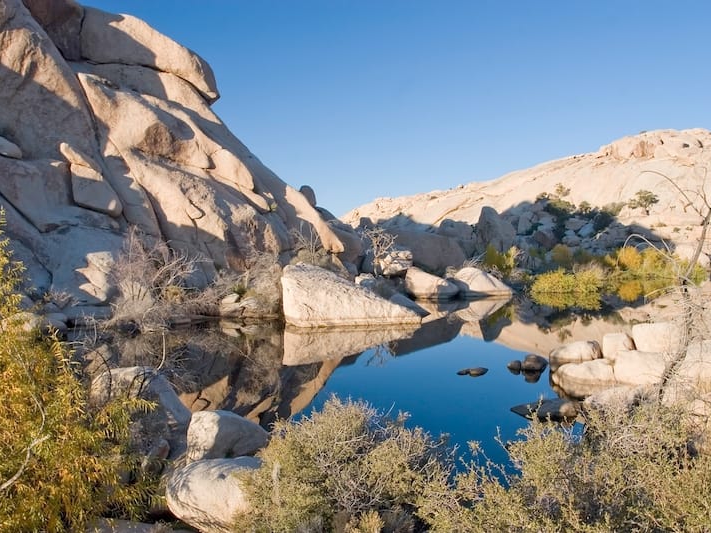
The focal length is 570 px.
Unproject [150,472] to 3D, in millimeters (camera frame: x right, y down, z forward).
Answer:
(-2084, 2096, 5891)

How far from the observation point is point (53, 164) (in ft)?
61.6

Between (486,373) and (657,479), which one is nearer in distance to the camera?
(657,479)

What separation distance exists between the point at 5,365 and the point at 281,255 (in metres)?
19.2

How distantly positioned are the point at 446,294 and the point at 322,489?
22.8 metres

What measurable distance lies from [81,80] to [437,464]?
21834 millimetres

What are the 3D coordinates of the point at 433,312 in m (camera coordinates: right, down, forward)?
(3.04, 1.79, 22.35)

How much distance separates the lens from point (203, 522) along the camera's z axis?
5091 millimetres

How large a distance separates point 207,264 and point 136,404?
15782 mm

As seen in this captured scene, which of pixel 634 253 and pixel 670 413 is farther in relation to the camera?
pixel 634 253

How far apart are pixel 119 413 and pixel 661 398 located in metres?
5.71

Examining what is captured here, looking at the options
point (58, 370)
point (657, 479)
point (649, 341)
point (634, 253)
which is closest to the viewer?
point (657, 479)

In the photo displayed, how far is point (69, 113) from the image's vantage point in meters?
20.6

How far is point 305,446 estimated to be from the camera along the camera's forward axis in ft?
16.8

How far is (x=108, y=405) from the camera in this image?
5147 millimetres

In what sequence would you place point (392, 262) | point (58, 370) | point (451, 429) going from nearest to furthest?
point (58, 370) < point (451, 429) < point (392, 262)

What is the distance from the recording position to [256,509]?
4.69 meters

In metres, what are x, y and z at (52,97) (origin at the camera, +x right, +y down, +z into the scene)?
(-10.62, -5.93, 20.37)

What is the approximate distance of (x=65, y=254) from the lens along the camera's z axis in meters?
17.1

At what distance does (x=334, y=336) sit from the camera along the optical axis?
16.7 meters

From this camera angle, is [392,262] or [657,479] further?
[392,262]

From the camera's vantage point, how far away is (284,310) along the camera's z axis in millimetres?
18613

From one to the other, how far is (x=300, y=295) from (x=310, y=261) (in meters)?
4.47
